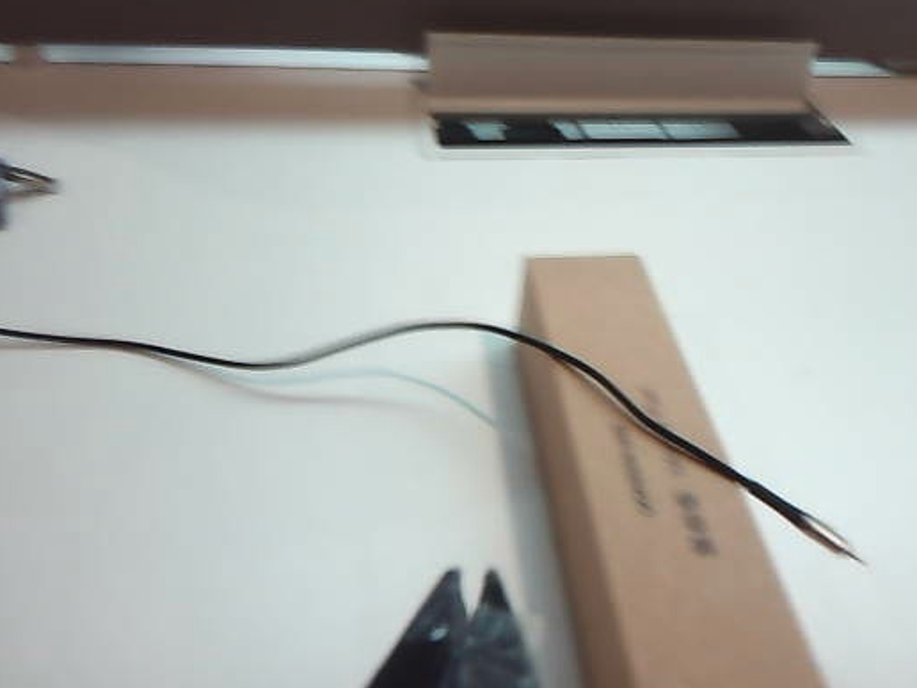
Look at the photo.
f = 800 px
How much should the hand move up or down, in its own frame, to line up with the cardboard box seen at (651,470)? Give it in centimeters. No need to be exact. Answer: Shift 15 centimeters down.
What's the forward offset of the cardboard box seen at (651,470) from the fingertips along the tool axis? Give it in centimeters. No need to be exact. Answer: Roughly 19 centimeters ahead of the tips.
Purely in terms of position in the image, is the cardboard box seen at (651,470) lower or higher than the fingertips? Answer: The cardboard box seen at (651,470) is higher in the image.
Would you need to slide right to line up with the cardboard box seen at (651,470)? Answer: Yep
